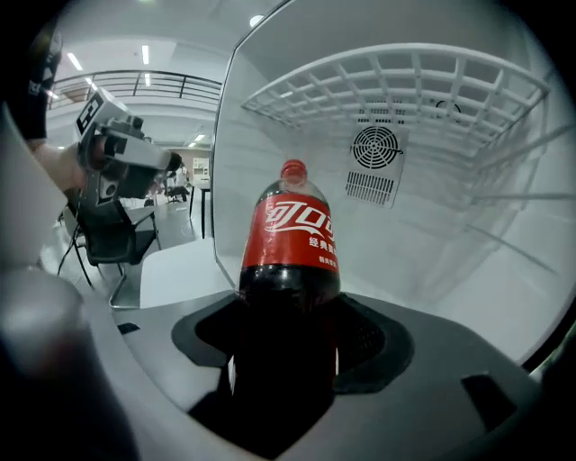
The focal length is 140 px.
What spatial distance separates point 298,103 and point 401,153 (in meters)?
0.188

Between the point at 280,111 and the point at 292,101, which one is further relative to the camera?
the point at 280,111

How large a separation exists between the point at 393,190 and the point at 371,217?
66 mm

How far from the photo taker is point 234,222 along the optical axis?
27.3 centimetres

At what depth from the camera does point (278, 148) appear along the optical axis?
0.871ft

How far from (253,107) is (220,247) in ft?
0.906

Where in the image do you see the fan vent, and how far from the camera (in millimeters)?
(375, 149), 201 millimeters

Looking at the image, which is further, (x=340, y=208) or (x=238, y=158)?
(x=340, y=208)

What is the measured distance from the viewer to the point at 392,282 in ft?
0.721

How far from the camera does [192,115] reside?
2.774 m

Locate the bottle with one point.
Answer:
[290, 243]

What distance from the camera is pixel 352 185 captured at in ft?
0.835

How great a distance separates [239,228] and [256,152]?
16.0 centimetres

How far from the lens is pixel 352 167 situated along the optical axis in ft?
0.806

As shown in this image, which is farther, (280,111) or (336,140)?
(336,140)

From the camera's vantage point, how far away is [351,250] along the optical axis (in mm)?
284

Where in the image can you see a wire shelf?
(395, 86)

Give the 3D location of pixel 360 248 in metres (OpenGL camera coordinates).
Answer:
(0.155, -0.043, -0.266)

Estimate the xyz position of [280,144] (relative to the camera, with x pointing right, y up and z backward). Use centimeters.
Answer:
(-1.5, 17.8, -26.4)

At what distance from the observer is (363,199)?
0.244 meters
